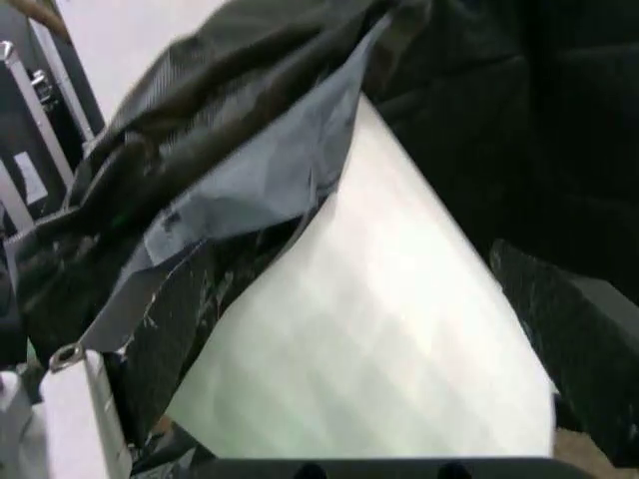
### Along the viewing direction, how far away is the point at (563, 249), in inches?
14.3 in

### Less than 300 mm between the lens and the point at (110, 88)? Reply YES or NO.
NO

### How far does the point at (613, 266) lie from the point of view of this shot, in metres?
0.340 m

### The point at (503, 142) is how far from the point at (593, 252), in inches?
5.1 in

